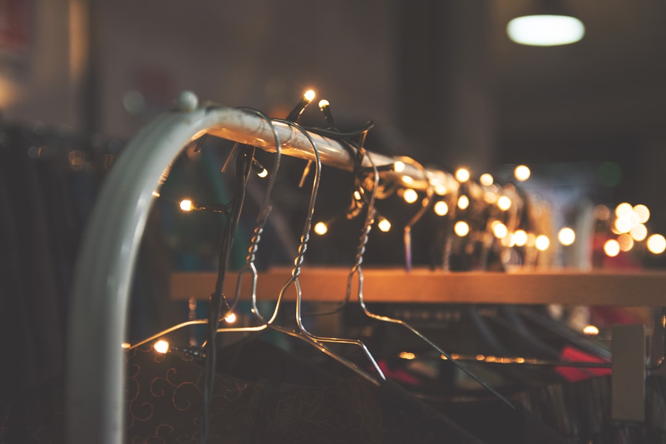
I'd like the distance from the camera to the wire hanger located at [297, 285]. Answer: 683 millimeters
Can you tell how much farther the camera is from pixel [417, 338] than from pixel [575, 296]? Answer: 144 millimeters
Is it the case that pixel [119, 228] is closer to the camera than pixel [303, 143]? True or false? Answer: true
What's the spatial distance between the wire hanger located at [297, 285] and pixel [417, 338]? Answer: 255 millimeters
